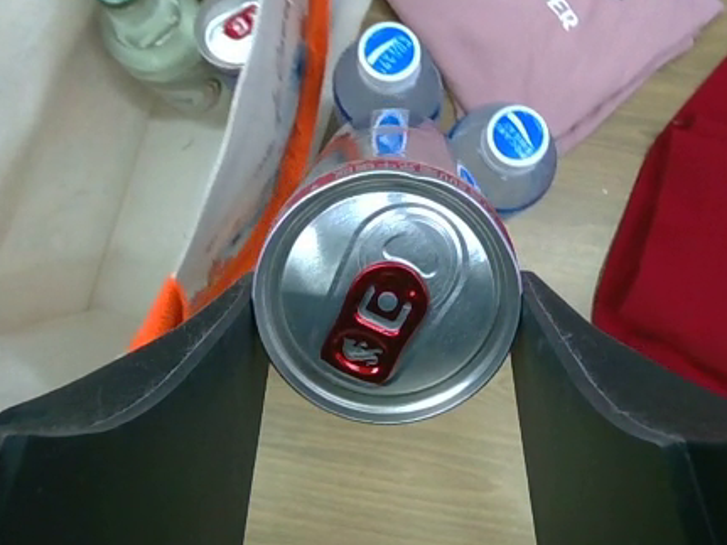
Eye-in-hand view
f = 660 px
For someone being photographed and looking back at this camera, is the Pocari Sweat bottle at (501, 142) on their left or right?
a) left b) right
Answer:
a
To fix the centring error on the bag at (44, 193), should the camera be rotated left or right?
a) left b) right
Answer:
a
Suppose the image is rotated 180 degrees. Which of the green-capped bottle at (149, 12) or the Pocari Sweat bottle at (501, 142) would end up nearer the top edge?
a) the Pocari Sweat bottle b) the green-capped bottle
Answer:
a
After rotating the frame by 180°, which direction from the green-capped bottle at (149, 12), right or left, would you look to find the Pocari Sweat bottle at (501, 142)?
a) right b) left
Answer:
b
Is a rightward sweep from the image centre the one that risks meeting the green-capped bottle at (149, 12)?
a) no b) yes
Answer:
a
